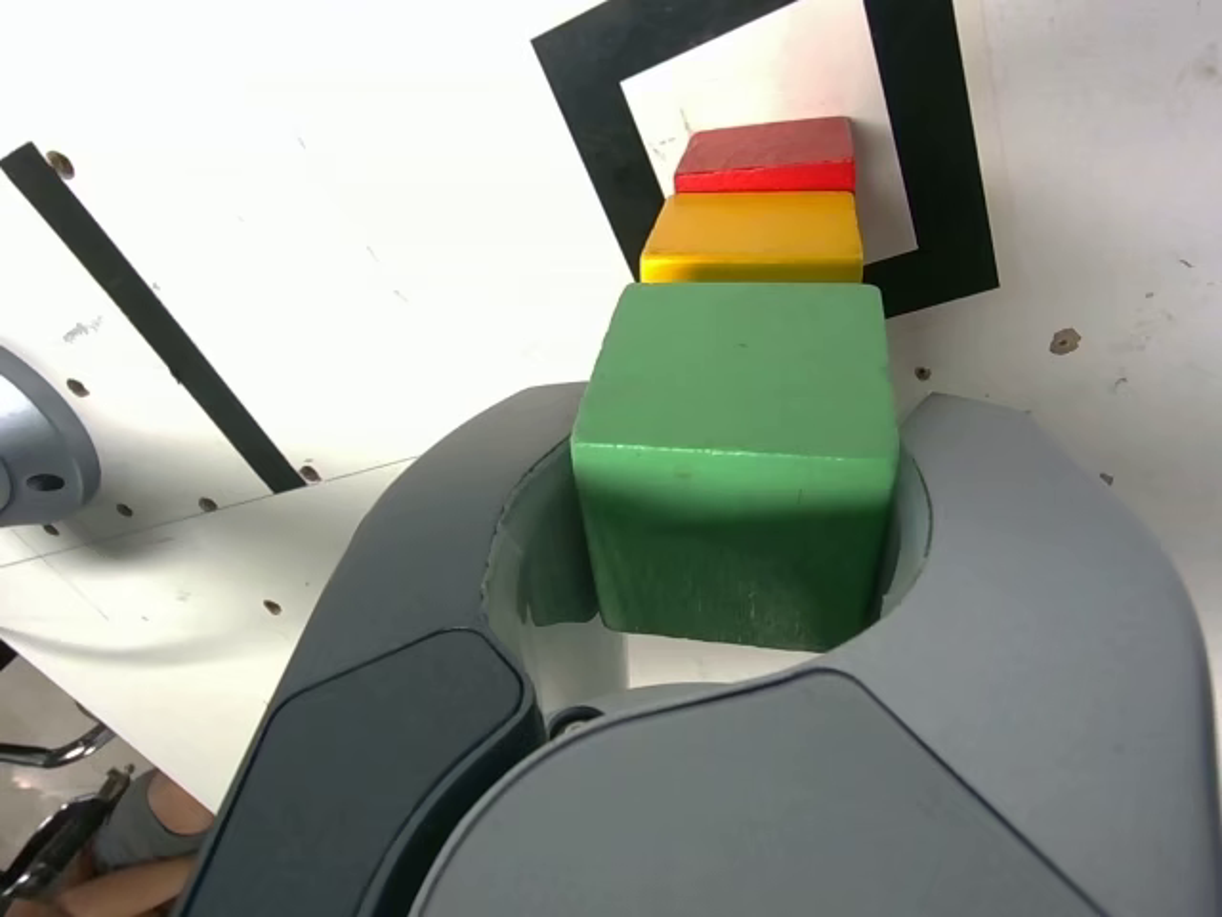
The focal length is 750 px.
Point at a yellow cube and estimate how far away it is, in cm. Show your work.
Position in the image: (783, 237)
Opposite edges: (650, 236), (860, 236)
Apparent span = 860 − 650 = 210 px
Real span ≈ 4.0 cm
Depth = focal length × real span / apparent span = 750 × 4.0 / 210 = 14.3 cm
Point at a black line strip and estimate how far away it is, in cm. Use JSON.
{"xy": [252, 449], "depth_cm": 30.9}
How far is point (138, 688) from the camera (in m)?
0.46
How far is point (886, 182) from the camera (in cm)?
19.7
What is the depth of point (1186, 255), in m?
0.19
